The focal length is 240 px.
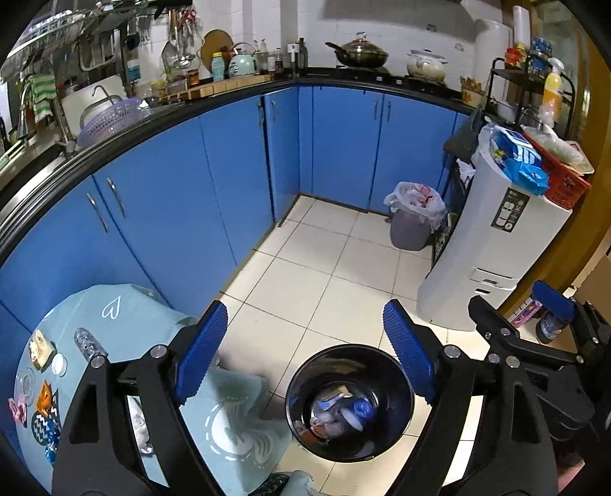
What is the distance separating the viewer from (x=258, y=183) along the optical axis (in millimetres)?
1029

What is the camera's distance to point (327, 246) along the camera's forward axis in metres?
1.221

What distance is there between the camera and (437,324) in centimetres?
86.3

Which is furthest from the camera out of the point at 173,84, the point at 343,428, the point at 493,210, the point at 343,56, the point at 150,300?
the point at 343,56

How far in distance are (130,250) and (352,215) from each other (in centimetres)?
120.1

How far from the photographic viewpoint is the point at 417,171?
1106mm

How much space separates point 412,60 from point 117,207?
145.6cm

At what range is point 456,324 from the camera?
2.667ft

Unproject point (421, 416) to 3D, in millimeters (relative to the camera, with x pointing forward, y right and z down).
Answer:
(596, 417, 610)

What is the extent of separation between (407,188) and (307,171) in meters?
0.607

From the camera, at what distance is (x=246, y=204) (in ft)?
3.246

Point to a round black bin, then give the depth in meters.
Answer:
[349, 403], 0.472 meters

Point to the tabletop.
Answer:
(153, 328)

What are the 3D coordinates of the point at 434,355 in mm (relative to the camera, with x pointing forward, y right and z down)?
(70, 48, 40)

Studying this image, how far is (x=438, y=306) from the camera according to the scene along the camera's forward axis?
0.806 m

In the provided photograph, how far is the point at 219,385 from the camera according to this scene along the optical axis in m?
0.227

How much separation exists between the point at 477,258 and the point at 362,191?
2.767 feet

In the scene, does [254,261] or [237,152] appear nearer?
[237,152]

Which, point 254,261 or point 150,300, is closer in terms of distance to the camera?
point 150,300
